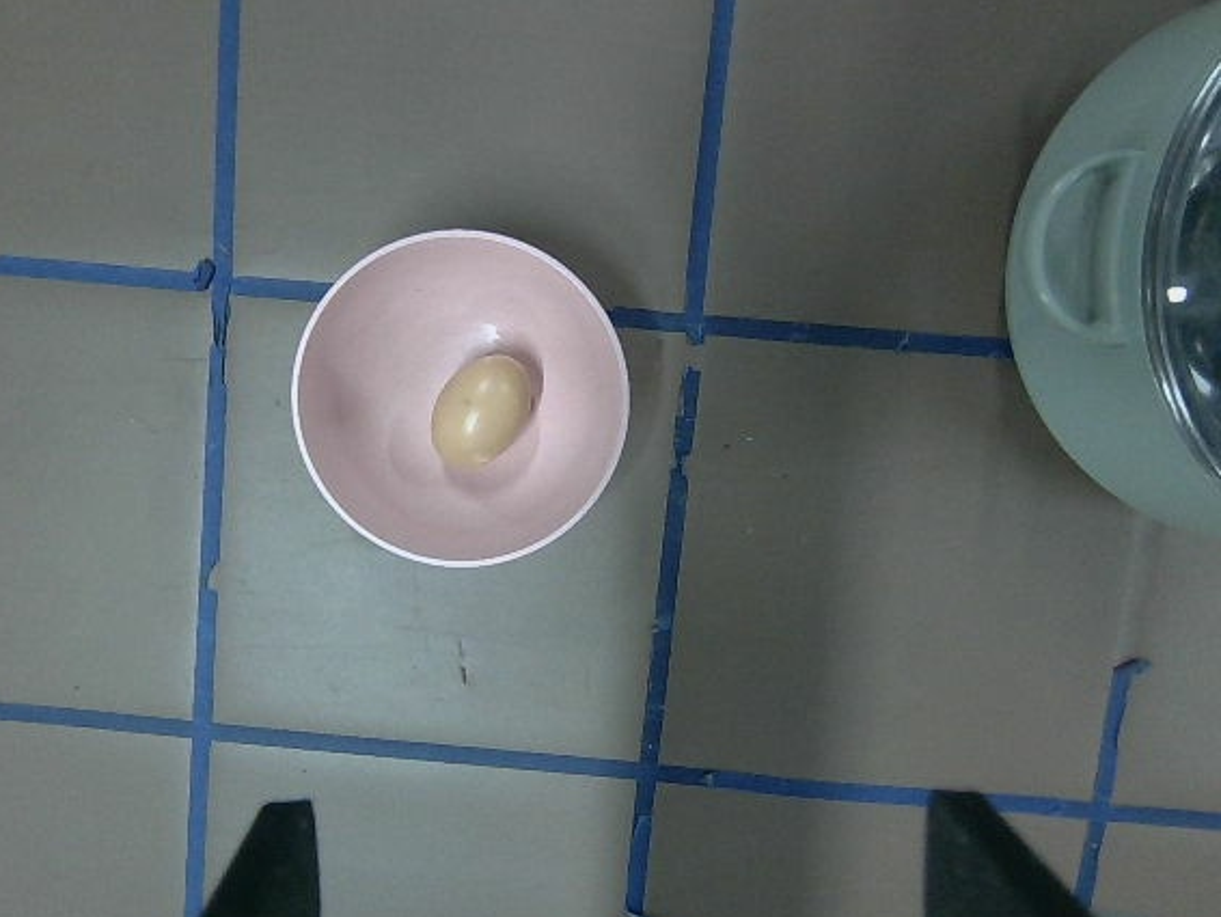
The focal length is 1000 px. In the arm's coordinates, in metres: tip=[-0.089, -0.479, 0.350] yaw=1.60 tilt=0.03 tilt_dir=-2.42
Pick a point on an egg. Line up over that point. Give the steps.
Egg: pixel (484, 406)
Spot straight below the gripper: (581, 517)
Offset right in the picture ≈ -0.044 m
Offset up in the picture ≈ 0.059 m
Picture right, in the arm's axes = (cos(yaw), sin(yaw)) = (cos(1.60), sin(1.60)) = (-0.029, 1.000)
Picture up, in the arm's axes = (-sin(yaw), cos(yaw)) = (-1.000, -0.029)
Move = offset right · picture right + offset up · picture up = -0.044 · (-0.029, 1.000) + 0.059 · (-1.000, -0.029) = (-0.058, -0.046) m
New position = tip + move = (-0.089, -0.479) + (-0.058, -0.046) = (-0.147, -0.525) m
Distance to move = √((-0.058)² + (-0.046)²) = 0.074 m
Already lined up (within 0.02 m)? 0.074 ≥ 0.02, so no
